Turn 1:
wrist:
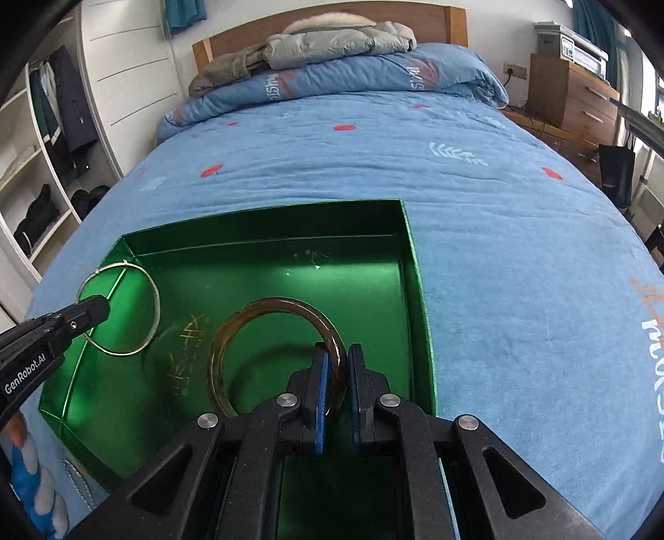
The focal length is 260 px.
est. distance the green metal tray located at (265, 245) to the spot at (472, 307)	6.4 in
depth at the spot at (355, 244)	7.6 in
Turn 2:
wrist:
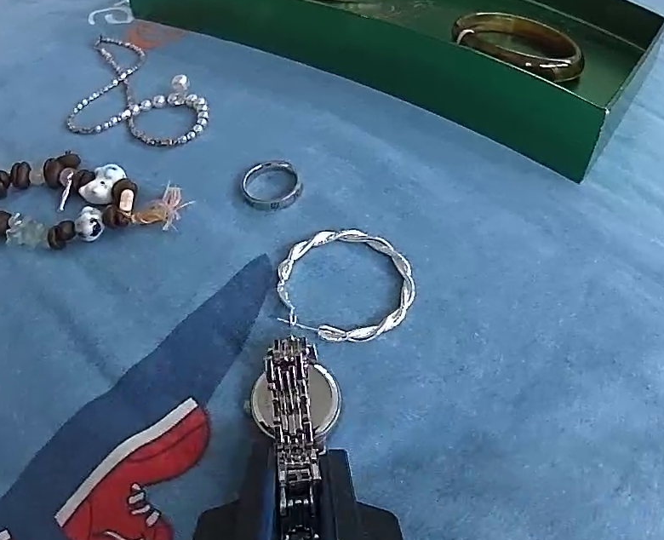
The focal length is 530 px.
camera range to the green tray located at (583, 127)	6.9 in
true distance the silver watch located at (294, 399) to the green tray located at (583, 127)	5.7 in
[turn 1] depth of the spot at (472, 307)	5.9 in
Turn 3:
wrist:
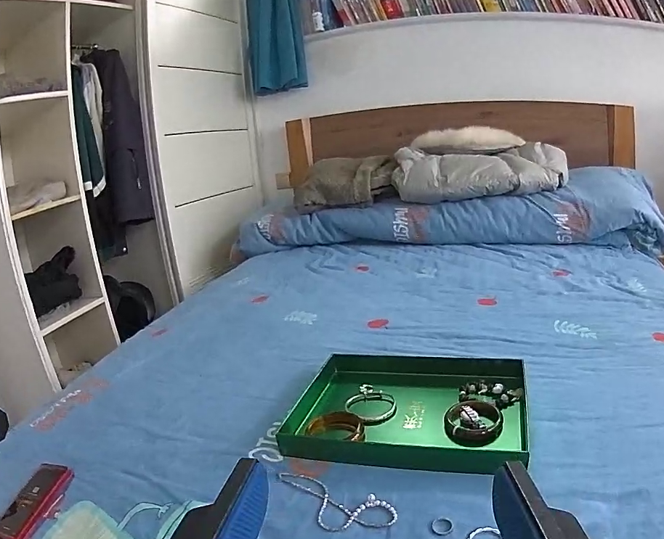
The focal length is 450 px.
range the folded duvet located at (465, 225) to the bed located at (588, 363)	33.5 in
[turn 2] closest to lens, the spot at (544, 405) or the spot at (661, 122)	the spot at (544, 405)
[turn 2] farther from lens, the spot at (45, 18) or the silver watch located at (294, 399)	the spot at (45, 18)
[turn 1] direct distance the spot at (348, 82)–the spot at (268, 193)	30.8 in
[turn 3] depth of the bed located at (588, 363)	24.7 in
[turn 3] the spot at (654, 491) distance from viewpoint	13.3 in
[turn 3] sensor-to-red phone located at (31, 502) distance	18.6 in
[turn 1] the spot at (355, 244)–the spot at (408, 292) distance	2.4 in
